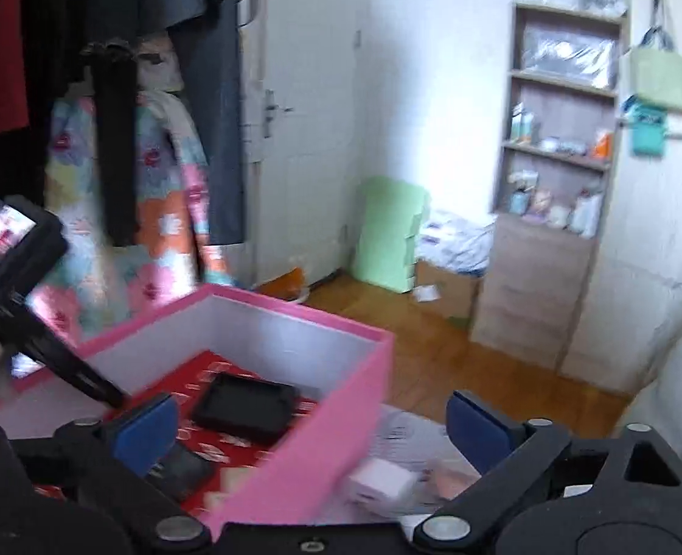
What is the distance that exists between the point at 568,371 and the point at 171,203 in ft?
5.627

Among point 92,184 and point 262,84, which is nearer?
point 92,184

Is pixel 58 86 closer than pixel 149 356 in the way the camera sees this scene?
No

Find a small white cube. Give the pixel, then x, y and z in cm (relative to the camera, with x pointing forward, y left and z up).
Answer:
(381, 486), at (31.5, -3.2, -15.6)

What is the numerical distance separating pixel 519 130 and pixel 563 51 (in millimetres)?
408

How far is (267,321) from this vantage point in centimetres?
42.7

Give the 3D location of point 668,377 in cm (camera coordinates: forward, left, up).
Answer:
(75.5, -69.5, -19.9)

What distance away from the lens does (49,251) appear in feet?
0.773

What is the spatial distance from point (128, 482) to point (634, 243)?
1871 millimetres

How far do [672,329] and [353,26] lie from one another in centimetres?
204.9

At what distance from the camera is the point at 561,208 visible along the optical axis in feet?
5.765

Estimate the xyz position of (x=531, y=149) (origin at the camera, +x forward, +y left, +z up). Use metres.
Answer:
(1.714, -0.793, 0.532)

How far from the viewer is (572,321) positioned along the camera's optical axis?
1739mm

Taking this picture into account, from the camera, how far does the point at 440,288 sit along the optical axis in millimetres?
2196

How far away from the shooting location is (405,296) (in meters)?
2.449

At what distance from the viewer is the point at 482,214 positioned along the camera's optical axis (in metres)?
2.069

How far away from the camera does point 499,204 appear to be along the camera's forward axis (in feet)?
6.262

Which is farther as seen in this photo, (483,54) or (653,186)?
(483,54)
